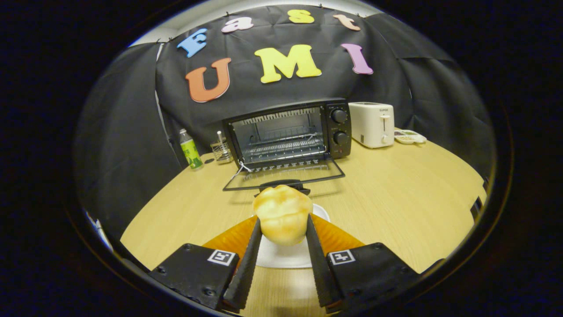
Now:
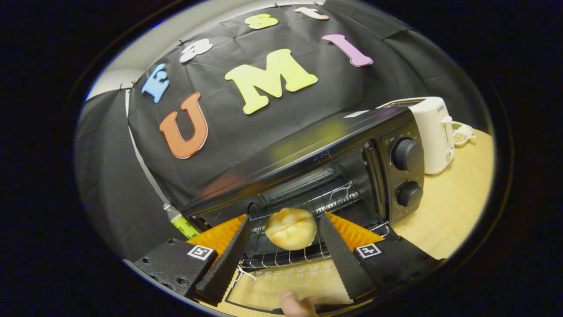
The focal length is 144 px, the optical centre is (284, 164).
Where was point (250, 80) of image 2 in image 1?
[273, 60]
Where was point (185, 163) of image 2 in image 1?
[200, 106]
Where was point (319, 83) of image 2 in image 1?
[321, 76]
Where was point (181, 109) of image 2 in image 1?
[211, 66]
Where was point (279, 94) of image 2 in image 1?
[289, 76]
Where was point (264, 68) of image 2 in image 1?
[286, 54]
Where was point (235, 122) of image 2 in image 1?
[252, 86]
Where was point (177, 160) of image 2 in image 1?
[194, 103]
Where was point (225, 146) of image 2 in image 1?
[238, 101]
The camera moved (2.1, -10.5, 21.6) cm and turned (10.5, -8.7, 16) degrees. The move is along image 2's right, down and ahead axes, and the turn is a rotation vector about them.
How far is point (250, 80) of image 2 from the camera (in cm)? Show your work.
In image 1: (273, 60)
Lens distortion: too large to triangulate
Depth by eye ≈ 51.2 cm
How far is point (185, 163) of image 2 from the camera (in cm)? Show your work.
In image 1: (200, 106)
Lens distortion: too large to triangulate
Depth by eye ≈ 57.2 cm
